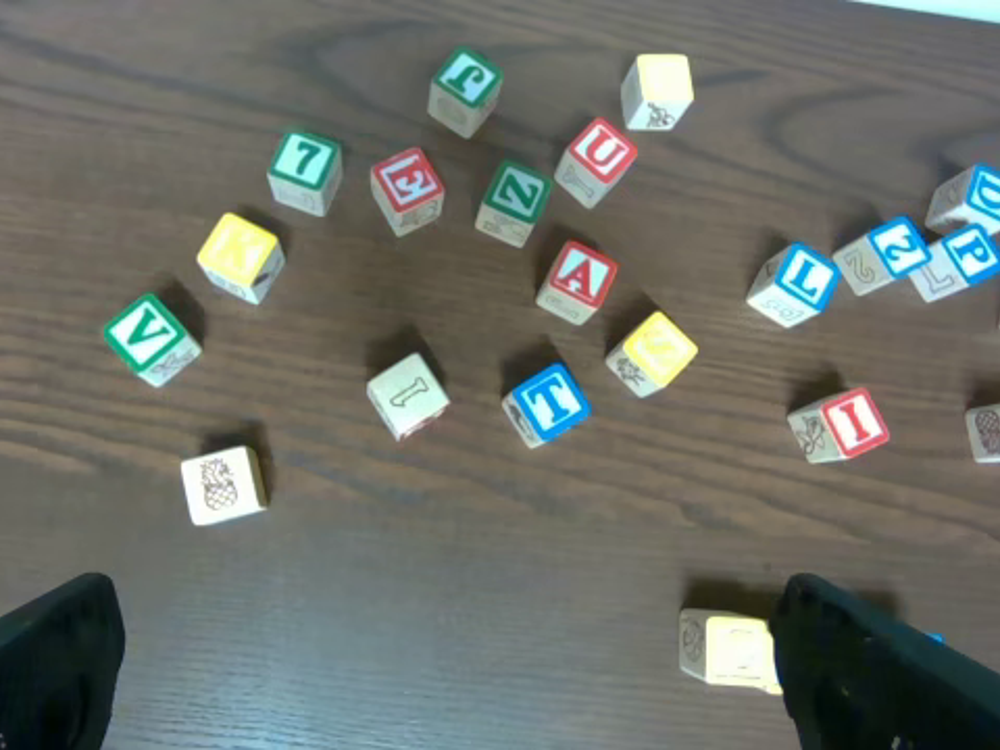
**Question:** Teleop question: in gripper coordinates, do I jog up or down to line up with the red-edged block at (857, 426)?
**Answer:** Shift down.

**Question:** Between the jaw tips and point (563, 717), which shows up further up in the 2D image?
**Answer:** In the 2D image, the jaw tips appear further up.

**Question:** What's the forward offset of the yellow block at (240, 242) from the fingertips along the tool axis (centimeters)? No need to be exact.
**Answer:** It's 26 centimeters.

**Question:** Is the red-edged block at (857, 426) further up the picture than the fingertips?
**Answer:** Yes.

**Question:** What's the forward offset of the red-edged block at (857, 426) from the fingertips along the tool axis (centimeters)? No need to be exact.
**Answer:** It's 23 centimeters.

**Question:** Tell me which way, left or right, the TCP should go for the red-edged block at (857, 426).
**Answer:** The red-edged block at (857, 426)? right.

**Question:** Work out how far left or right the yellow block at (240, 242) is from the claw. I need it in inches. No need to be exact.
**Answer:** From here, 4 inches left.

